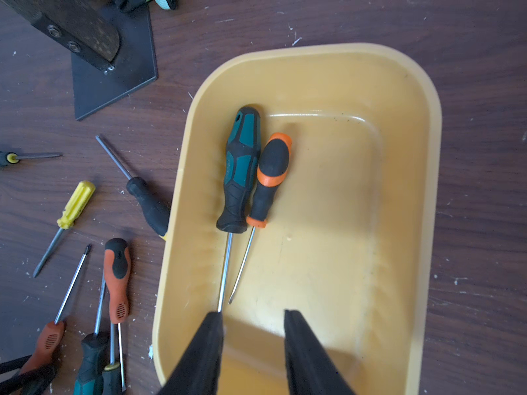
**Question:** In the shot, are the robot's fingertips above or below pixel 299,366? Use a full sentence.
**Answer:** The robot's fingertips appear above pixel 299,366 in the shot.

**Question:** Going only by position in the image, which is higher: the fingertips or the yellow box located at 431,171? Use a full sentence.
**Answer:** The yellow box located at 431,171 is higher in the image.

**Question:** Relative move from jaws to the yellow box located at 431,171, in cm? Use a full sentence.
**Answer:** In the end effector's own frame, reaching the yellow box located at 431,171 takes a move of 10.2cm to the right, 4.6cm up and 5.4cm forward.

